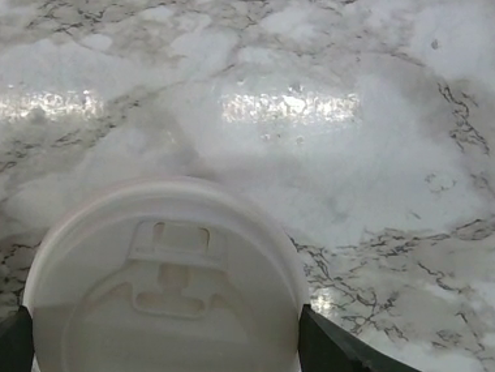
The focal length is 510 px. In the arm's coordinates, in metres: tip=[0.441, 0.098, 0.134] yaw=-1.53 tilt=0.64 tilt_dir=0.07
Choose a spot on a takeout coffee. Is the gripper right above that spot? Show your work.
Takeout coffee: pixel (163, 321)
Spot straight below the gripper: (165, 326)
Error right in the picture ≈ -0.001 m
Error up in the picture ≈ 0.001 m
Picture right, in the arm's axes = (cos(yaw), sin(yaw)) = (cos(-1.53), sin(-1.53)) = (0.041, -0.999)
Picture up, in the arm's axes = (-sin(yaw), cos(yaw)) = (0.999, 0.041)
Move = error right × picture right + error up × picture up = -0.001 × (0.041, -0.999) + 0.001 × (0.999, 0.041) = (0.001, 0.001) m
Goal = tip + move = (0.441, 0.098) + (0.001, 0.001) = (0.442, 0.099) m
Length of the move = √(0.001² + 0.001²) = 0.001 m
Lined up (within 0.02 m)? 0.001 < 0.02, so yes
